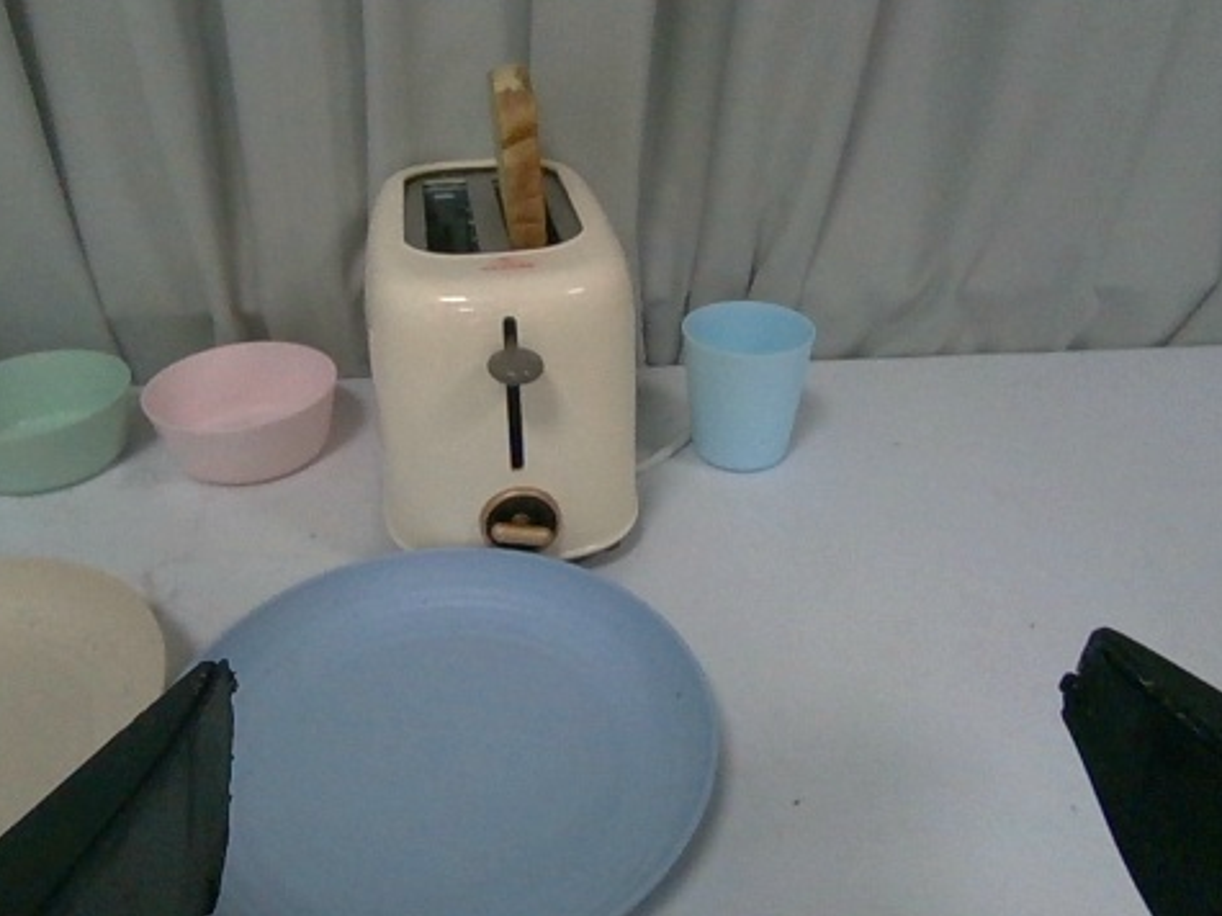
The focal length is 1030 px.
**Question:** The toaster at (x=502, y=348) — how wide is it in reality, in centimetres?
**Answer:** I'd put it at 13 centimetres.

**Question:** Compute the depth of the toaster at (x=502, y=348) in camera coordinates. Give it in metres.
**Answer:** 0.46 metres from the camera.

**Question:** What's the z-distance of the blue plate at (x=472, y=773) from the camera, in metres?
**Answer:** Around 0.42 metres.

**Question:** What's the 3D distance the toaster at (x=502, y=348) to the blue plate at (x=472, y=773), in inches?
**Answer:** Approximately 7 inches.

